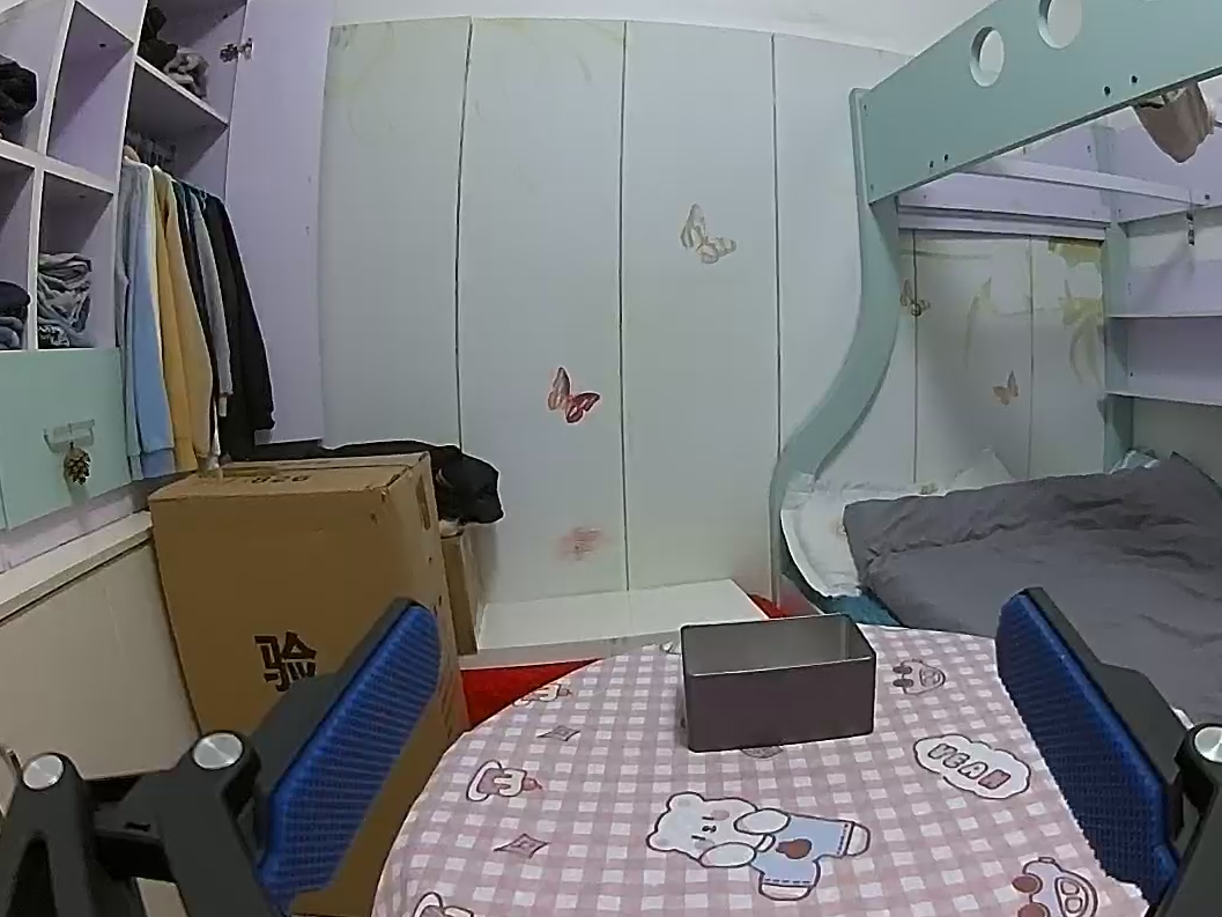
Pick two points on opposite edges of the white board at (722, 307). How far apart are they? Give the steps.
True size ≈ 38.2 cm
Edge pixels: (623, 308), (777, 307)
Size in pixels = √((777 − 623)² + (308 − 307)²) = 154 px
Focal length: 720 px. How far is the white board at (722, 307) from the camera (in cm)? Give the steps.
Depth = focal length × true size ÷ size in pixels = 720 × 38.2 ÷ 154 = 178.6 cm
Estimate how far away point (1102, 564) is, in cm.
128.7
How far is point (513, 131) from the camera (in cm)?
159.7
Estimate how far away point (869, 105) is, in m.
1.706
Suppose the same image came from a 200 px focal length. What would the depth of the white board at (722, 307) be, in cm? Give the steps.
Depth = focal length × true size ÷ size in pixels = 200 × 38.2 ÷ 154 = 49.6 cm
